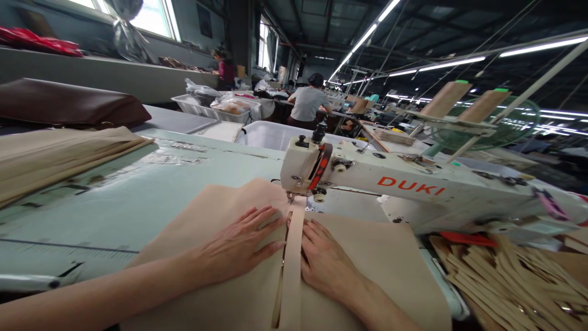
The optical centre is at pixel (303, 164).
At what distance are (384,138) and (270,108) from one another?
1412 mm

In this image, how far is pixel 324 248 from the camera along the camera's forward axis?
0.230m

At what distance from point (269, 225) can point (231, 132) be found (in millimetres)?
650

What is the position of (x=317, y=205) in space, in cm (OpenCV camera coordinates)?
(3.5, 13.9, 36.4)

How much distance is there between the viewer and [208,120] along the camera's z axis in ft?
2.592

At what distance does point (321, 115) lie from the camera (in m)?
2.192

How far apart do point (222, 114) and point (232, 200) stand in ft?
4.382

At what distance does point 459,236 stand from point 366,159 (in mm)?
303

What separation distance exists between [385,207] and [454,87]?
0.424 meters

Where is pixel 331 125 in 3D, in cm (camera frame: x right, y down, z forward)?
(44.4, -83.5, 231.6)

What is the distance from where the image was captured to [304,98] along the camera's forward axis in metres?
1.577

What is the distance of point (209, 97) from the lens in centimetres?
127.2

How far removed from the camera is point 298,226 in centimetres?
27.8

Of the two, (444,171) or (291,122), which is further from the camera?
(291,122)

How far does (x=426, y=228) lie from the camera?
0.310 m

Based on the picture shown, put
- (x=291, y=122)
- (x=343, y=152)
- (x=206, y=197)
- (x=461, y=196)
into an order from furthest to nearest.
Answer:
(x=291, y=122) > (x=206, y=197) > (x=461, y=196) > (x=343, y=152)

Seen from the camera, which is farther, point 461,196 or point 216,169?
point 216,169

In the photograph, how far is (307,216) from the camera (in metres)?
0.326

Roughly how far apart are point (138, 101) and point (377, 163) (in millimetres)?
893

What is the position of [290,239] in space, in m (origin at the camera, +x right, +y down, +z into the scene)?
(-0.025, 0.180, 0.256)

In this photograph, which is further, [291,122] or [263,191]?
[291,122]

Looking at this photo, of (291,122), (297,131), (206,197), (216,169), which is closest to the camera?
(206,197)

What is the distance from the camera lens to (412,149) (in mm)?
1330
